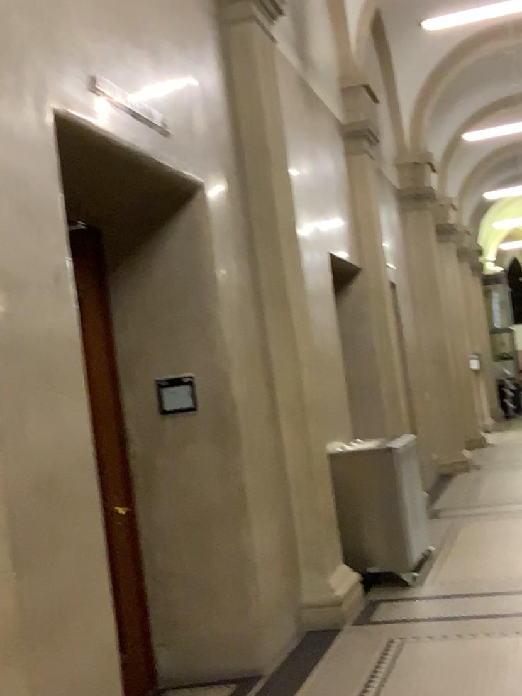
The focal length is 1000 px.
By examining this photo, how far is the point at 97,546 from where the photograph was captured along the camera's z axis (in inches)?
136

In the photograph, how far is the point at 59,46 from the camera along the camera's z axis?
4.01 metres

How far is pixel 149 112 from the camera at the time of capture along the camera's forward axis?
4.69 meters

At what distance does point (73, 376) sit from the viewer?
12.1 feet

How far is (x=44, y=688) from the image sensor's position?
320 centimetres

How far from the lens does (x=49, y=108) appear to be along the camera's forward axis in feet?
12.7

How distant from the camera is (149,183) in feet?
16.3

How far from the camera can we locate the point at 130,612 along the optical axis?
14.6 feet

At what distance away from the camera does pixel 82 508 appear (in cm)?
346
